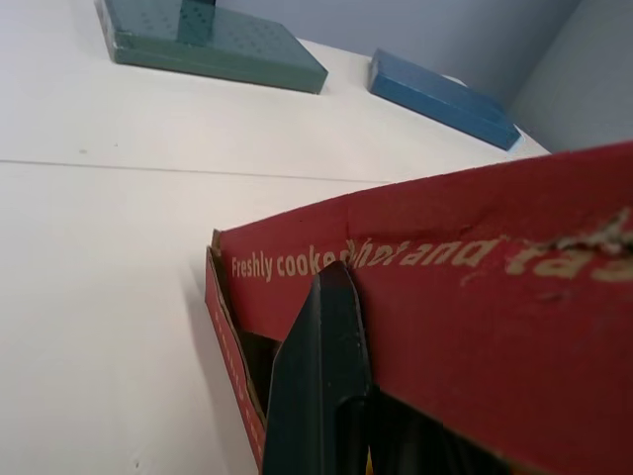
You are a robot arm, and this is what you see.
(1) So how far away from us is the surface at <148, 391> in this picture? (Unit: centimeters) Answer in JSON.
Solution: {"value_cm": 15.7}
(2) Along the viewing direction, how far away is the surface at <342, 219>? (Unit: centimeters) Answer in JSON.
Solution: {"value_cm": 10.1}
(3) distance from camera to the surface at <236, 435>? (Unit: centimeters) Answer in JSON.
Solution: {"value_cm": 15.8}
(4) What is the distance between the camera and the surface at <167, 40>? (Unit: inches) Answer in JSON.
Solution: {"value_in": 14.8}
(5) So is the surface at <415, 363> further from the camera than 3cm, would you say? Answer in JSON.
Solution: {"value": true}
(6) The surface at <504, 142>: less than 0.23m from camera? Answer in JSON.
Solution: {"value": false}
